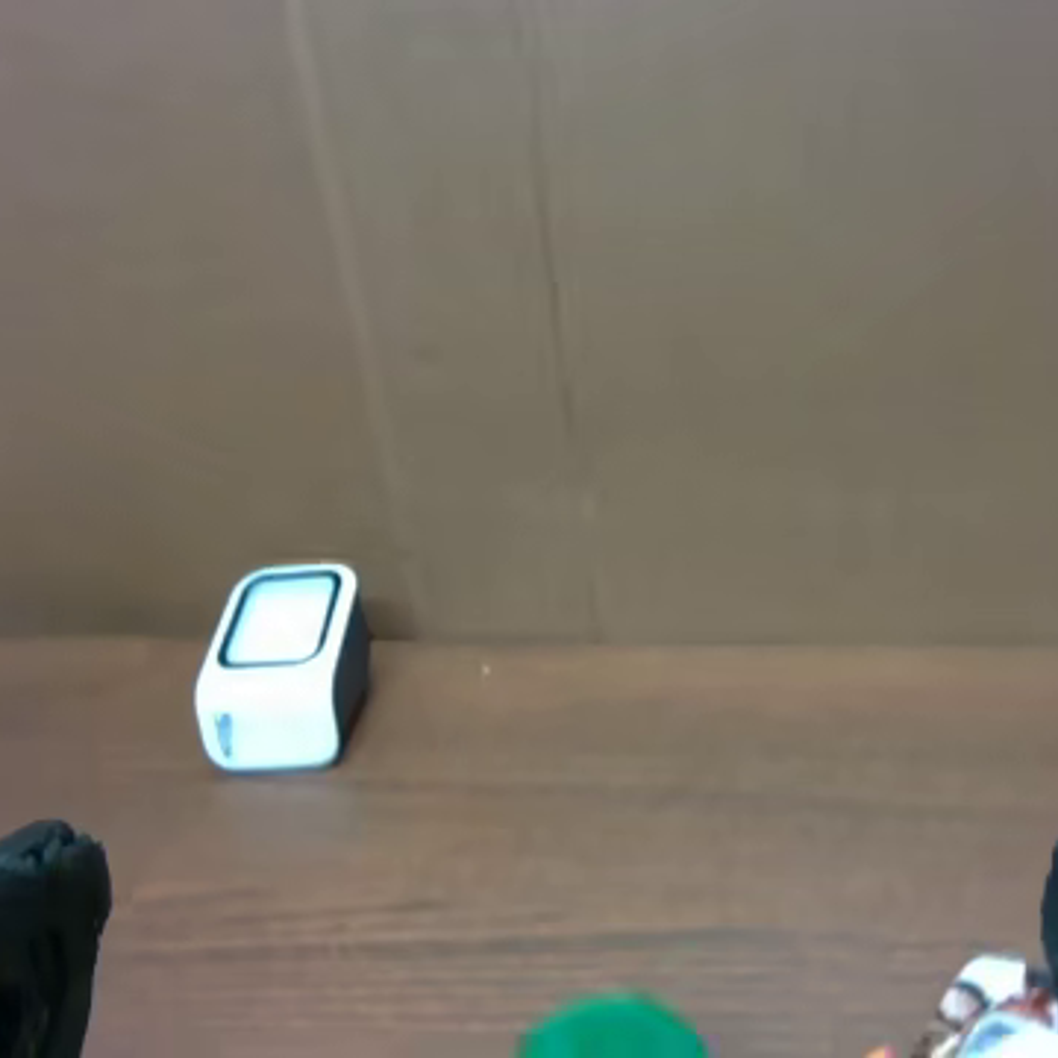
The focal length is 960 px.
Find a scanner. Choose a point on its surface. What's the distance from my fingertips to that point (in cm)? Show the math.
Where the fingertips would meet: pixel (591, 874), depth ≈ 9.5 cm
Scanner: pixel (283, 668), depth ≈ 60.3 cm
Forward = object depth - fingertip depth = 60.3 - 9.5 = 50.8 cm
Right of the fingertips ≈ -19.6 cm
Down from the fingertips ≈ 5.6 cm
Distance = sqrt(forward^2 + right^2 + down^2) = sqrt(50.8^2 + (-19.6)^2 + 5.6^2) = 54.7 cm
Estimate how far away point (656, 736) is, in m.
0.60
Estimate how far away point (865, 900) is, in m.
0.46
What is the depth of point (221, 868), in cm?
53.3
